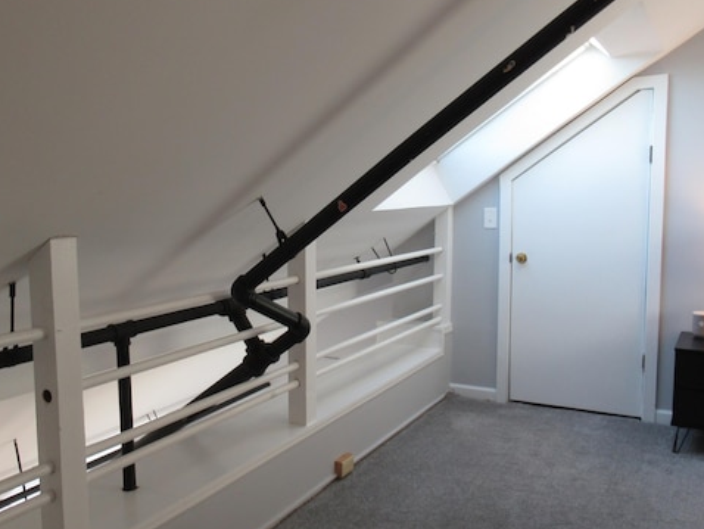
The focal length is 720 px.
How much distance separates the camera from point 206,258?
232 cm

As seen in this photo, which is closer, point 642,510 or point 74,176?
point 74,176

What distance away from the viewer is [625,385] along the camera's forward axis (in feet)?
12.6

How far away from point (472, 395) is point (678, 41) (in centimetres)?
212

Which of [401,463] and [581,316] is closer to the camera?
[401,463]

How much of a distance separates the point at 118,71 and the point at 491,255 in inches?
125

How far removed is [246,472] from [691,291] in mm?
2481

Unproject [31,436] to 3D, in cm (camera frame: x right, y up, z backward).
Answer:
(-145, -78, -320)

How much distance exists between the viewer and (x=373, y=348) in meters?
3.39

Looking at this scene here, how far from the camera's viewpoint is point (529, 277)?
4.01m

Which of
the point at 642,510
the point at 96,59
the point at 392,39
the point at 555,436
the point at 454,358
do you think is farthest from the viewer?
the point at 454,358

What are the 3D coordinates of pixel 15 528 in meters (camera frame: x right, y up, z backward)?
(-0.90, -0.71, -1.89)

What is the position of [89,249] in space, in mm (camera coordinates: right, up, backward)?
(-645, 36, -1738)

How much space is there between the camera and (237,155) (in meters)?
1.72

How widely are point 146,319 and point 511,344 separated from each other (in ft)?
7.96

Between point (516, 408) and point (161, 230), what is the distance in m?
2.68

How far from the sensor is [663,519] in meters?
2.69

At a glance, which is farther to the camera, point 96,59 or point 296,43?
point 296,43

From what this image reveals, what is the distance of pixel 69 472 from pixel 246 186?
0.84m

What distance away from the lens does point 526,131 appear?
12.3 feet

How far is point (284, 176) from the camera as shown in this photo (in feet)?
6.77

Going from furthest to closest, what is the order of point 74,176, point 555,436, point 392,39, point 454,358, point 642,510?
point 454,358
point 555,436
point 642,510
point 392,39
point 74,176

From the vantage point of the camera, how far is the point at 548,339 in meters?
4.00
